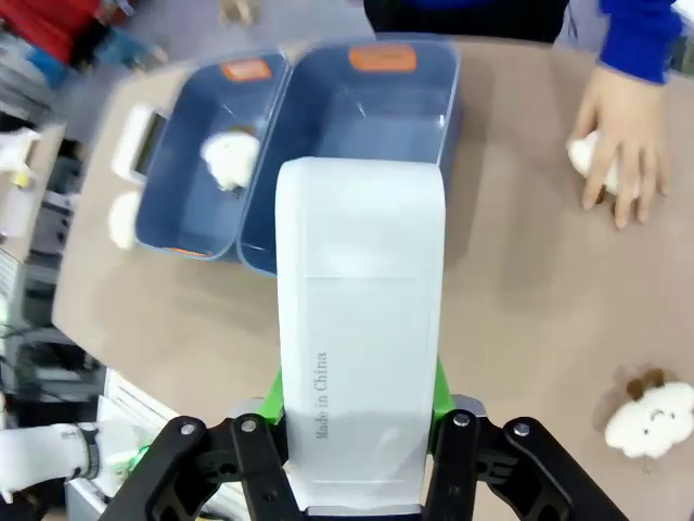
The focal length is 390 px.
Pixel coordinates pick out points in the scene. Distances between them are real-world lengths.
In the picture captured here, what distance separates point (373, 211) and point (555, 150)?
1.248 feet

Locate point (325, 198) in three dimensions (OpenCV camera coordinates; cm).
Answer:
(-0.6, -1.8, 9.8)

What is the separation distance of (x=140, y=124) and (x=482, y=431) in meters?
0.679

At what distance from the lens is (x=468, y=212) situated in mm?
411

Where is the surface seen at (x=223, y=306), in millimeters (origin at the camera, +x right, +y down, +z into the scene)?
(-169, 52, 517)

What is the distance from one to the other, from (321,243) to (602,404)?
368mm

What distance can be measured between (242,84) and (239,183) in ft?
0.559

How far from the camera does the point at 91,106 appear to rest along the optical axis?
2.481 meters

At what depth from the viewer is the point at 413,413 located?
0.358 ft

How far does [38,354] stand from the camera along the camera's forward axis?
1706 mm

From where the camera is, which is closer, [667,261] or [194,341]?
[667,261]

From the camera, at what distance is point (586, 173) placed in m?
0.334

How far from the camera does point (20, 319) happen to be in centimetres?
123.7

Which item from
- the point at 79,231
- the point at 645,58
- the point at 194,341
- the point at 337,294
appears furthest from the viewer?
the point at 79,231

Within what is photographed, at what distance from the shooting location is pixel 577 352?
1.117 ft

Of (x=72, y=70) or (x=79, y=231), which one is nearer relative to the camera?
(x=79, y=231)

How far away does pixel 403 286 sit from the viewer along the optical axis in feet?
0.332

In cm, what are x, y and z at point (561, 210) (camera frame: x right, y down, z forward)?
(22.5, -6.1, 37.1)

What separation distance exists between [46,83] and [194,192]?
4.137 m

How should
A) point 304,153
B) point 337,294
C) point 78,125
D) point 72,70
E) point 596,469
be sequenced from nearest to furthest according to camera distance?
point 337,294 → point 596,469 → point 304,153 → point 78,125 → point 72,70

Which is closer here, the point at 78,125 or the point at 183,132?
the point at 183,132

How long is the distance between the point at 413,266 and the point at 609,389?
349 millimetres

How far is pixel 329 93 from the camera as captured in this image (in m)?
0.484
